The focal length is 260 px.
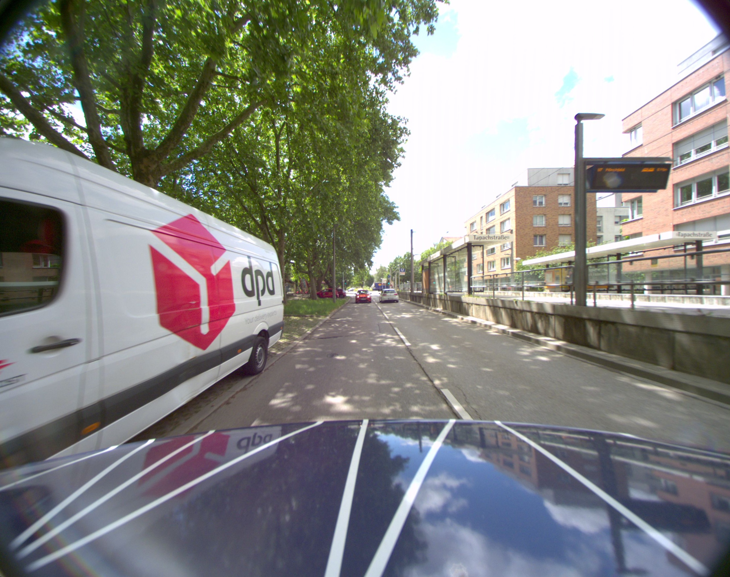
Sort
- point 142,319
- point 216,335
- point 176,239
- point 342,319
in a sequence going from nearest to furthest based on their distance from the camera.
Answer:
point 142,319 → point 176,239 → point 216,335 → point 342,319

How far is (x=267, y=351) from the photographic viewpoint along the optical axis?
515 centimetres

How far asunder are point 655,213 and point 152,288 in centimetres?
2843

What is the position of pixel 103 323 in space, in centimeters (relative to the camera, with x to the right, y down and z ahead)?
(-197, 24, 192)

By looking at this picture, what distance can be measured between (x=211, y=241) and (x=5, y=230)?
80.9 inches

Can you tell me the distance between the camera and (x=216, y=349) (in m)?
3.33

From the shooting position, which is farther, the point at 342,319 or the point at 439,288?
the point at 439,288

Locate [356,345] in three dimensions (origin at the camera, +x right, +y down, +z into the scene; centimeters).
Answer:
(-30, 162, 771)

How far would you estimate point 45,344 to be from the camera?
1565mm

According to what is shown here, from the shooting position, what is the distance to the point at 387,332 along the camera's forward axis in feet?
31.6

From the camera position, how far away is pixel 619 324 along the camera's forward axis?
4.67 metres

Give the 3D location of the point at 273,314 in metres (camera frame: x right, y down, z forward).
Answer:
(-1.99, 0.49, 5.48)

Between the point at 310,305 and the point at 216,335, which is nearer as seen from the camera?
the point at 216,335

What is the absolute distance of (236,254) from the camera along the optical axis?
405cm

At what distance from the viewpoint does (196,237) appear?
3153 mm

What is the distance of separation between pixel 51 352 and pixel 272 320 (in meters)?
3.72

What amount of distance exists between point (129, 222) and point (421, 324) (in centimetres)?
1032

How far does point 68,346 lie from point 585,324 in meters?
7.50

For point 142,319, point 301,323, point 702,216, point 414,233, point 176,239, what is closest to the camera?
point 142,319

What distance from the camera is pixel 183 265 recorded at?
2858 mm

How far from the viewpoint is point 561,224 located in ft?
116

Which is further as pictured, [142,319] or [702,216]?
[702,216]

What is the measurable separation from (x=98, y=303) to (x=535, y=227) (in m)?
42.7
